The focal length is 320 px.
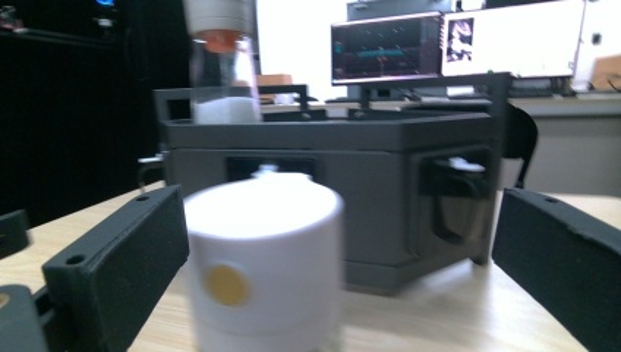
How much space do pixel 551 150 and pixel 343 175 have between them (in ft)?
5.24

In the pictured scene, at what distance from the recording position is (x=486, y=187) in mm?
186

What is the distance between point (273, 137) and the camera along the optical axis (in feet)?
0.57

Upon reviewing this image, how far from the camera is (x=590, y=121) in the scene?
1.30 meters

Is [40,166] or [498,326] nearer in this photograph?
[498,326]

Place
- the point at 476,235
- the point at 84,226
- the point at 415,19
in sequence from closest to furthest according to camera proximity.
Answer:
the point at 476,235 → the point at 84,226 → the point at 415,19

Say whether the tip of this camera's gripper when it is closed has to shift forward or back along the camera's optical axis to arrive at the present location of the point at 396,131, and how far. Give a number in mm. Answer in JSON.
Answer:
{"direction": "forward", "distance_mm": 34}

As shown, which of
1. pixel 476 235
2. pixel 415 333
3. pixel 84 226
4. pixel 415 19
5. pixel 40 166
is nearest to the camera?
pixel 415 333

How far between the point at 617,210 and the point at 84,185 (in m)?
1.66

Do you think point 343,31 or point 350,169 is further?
point 343,31

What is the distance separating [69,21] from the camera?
1.33 metres

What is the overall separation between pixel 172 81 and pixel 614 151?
1.98m

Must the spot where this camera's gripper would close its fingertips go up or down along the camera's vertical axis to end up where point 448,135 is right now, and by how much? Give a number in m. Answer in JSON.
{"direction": "up", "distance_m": 0.027}

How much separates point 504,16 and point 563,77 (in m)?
0.40

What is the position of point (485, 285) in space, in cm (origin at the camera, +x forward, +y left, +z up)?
(19.4, -10.8, -6.7)

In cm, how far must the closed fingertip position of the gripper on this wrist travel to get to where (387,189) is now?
4.9

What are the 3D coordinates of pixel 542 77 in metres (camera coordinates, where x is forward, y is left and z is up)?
(1.539, -1.133, 0.481)

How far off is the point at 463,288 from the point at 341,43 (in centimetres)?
189.4

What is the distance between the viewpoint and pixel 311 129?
0.534 ft

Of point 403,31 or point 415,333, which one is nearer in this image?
point 415,333

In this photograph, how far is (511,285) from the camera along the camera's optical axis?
7.59 inches

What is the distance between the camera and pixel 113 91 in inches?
59.40

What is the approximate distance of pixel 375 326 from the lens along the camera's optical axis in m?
0.16

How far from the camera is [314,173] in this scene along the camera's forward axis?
0.17 metres

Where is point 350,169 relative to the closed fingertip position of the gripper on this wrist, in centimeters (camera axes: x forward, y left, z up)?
(4.6, -1.1, 1.0)

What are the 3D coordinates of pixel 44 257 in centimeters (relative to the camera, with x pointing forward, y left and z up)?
(25.1, 21.0, -6.5)

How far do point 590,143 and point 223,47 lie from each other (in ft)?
5.41
